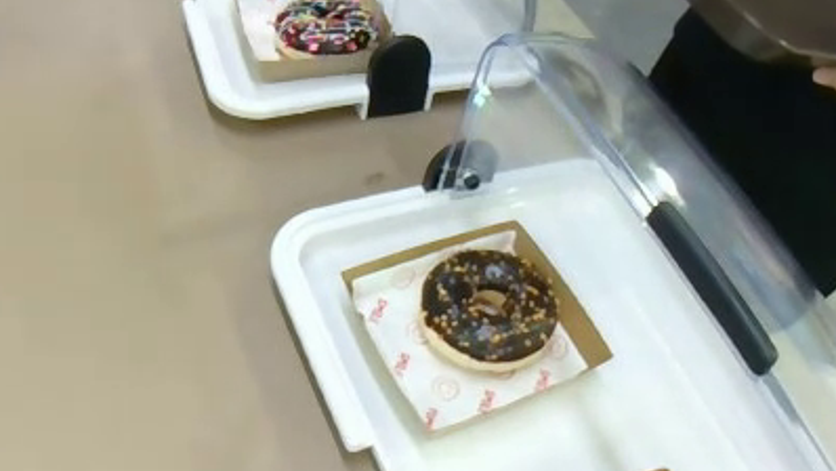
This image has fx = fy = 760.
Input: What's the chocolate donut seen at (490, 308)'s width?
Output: Roughly 9.0 cm
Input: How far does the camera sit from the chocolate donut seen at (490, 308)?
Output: Roughly 50.5 cm
